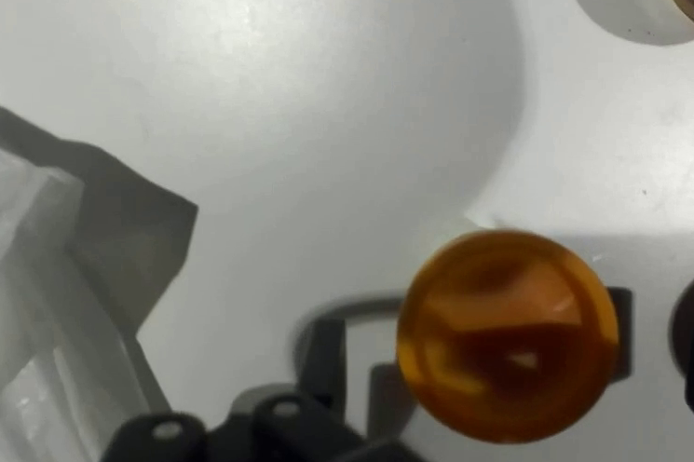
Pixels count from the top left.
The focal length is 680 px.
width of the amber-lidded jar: 5.2 centimetres
